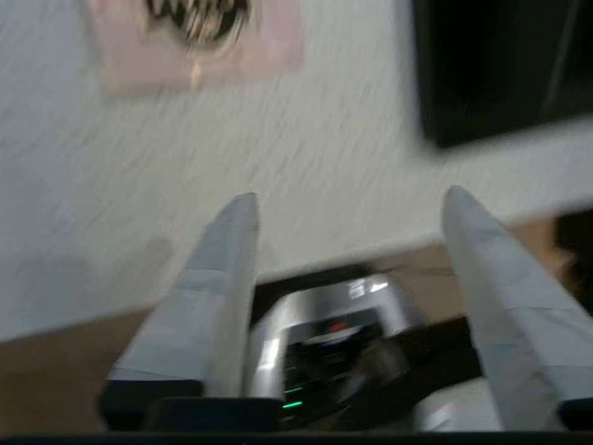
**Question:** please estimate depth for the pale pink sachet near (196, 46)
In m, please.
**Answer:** 0.193m

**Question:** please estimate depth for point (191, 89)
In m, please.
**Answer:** 0.199m

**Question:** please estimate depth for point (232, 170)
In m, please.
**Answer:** 0.216m

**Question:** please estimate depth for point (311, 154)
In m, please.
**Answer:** 0.226m

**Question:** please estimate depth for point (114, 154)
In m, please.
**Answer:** 0.199m

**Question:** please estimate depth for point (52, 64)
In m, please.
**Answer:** 0.181m

